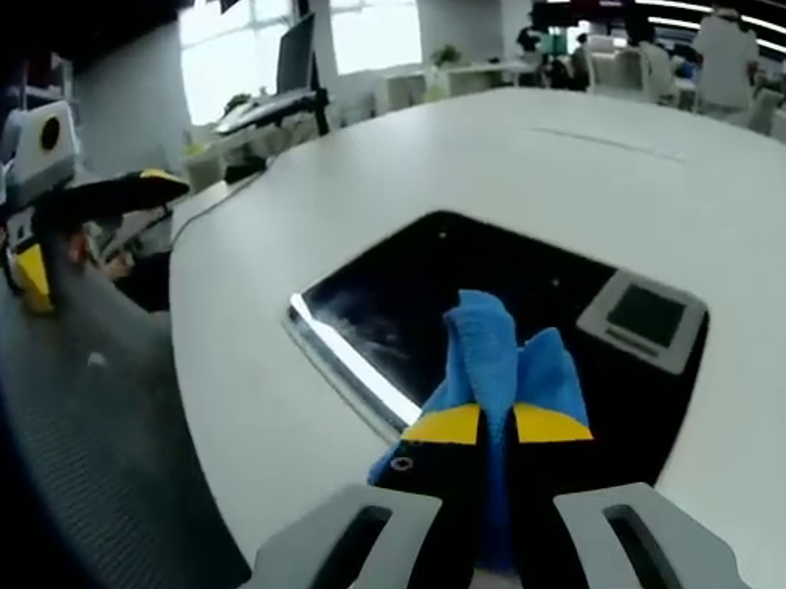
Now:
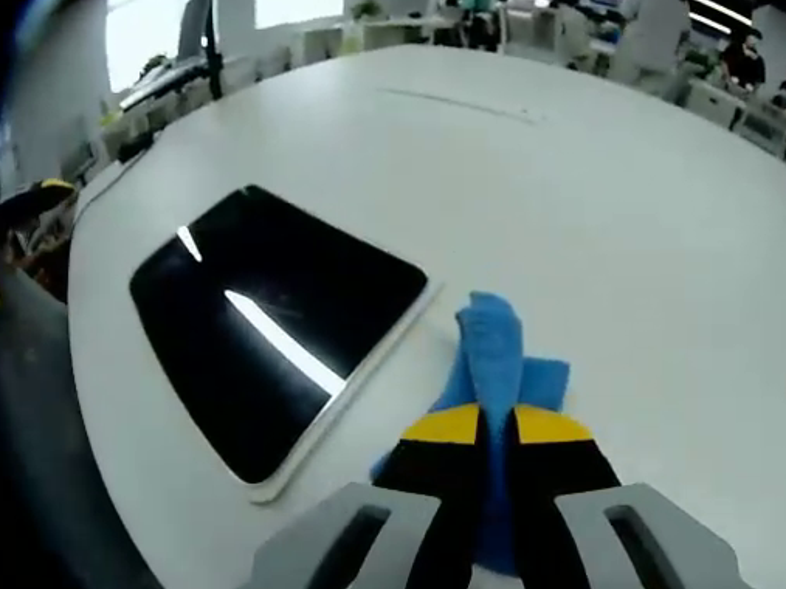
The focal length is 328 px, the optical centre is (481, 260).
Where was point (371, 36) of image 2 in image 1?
[455, 82]
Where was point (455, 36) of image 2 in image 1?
[537, 80]
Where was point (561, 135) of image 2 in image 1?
[714, 175]
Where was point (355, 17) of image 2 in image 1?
[436, 64]
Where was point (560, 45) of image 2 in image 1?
[648, 85]
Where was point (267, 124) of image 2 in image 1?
[415, 155]
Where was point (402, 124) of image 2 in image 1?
[573, 162]
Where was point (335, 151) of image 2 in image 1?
[521, 184]
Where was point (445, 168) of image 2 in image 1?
[645, 205]
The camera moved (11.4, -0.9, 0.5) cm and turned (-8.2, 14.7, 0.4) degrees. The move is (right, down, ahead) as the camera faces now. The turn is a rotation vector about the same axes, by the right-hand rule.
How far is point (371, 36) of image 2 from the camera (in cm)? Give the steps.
In image 1: (455, 82)
Lens distortion: too large to triangulate
Depth ~ 308.8 cm
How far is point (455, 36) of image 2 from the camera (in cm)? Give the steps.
In image 1: (537, 80)
Lens distortion: too large to triangulate
Depth ~ 362.5 cm
